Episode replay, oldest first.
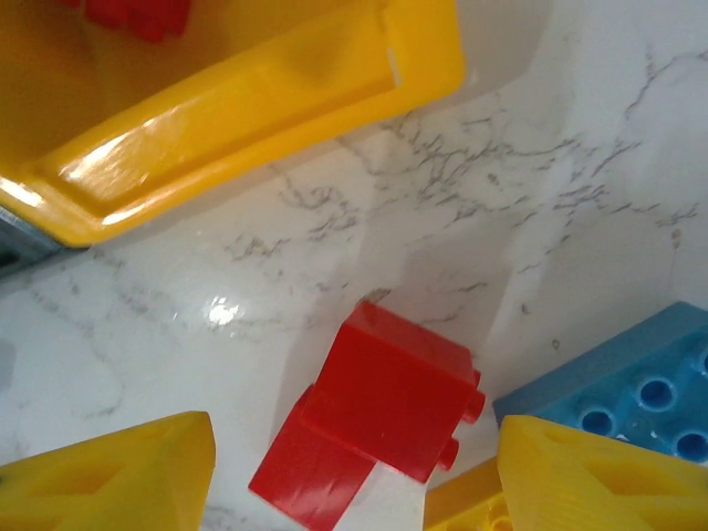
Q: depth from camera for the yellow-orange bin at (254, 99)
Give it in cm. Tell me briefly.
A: Around 10.3 centimeters.
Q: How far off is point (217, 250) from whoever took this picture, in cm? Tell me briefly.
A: About 15.4 centimeters.
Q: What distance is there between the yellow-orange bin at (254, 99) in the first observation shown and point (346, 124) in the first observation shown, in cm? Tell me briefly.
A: About 2.3 centimeters, straight-line.
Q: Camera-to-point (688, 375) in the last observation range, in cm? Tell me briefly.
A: 10.8 centimeters or so.
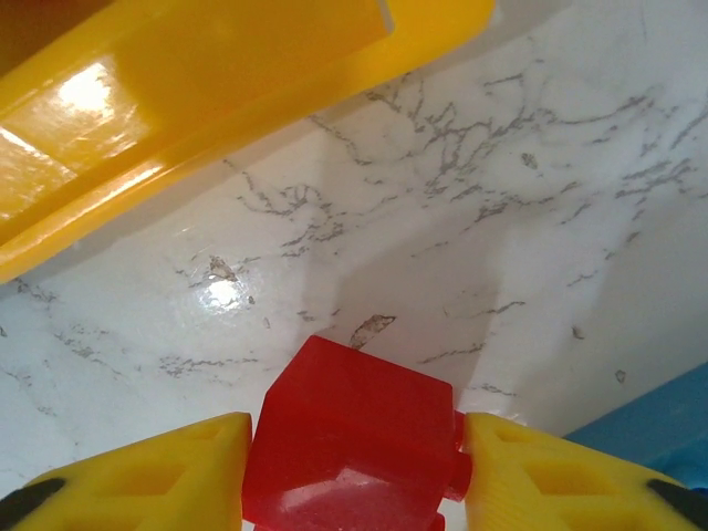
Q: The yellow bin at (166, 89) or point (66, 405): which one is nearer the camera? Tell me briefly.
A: The yellow bin at (166, 89) is the nearer one.
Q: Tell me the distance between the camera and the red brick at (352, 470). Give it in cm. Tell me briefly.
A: 8.1 centimeters or so.
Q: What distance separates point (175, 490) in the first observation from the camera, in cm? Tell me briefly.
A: About 7.6 centimeters.
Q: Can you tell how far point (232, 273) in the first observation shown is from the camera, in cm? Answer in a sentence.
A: Point (232, 273) in the first observation shown sits about 15.4 centimeters away.
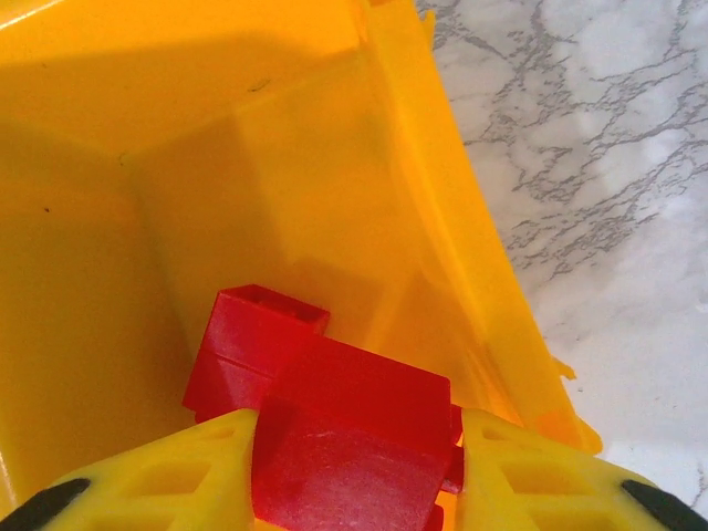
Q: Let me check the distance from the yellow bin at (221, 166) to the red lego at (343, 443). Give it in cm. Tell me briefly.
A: I get 12.0 centimeters.
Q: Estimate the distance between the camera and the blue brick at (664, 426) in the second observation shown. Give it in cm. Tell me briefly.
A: Around 9.0 centimeters.
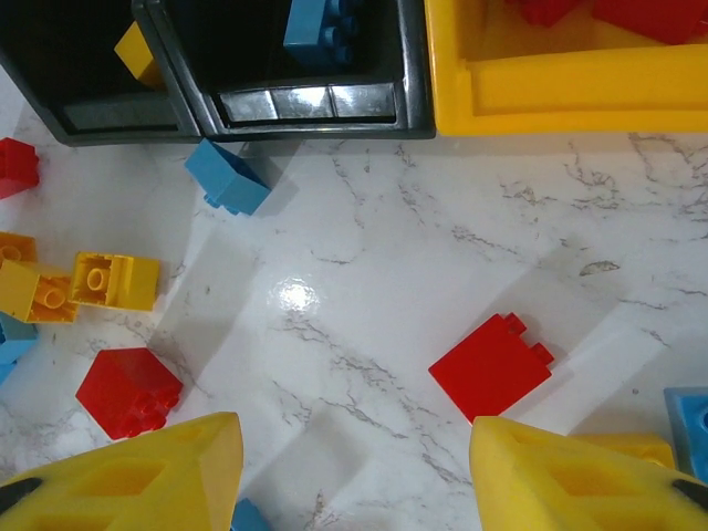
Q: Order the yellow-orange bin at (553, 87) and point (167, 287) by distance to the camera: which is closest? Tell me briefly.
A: The yellow-orange bin at (553, 87) is nearer.
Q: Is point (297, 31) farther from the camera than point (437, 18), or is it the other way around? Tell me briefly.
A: I'd go with point (297, 31).
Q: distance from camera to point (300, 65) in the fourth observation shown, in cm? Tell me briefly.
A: Maybe 24.0 centimeters.
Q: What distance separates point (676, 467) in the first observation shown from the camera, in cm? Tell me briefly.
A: 6.8 centimeters, roughly.
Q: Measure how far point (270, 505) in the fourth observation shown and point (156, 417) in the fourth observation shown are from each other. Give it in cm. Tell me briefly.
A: My estimate is 8.1 centimeters.
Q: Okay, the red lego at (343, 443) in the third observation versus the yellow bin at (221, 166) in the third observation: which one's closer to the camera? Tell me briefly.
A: The nearer one is the red lego.
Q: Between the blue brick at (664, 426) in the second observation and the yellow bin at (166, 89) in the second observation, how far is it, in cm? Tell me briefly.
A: Estimated: 11.4 centimeters.
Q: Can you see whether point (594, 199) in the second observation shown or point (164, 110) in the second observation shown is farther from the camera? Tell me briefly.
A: That's point (594, 199) in the second observation shown.
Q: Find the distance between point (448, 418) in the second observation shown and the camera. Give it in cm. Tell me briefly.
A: Estimated at 9.2 centimeters.
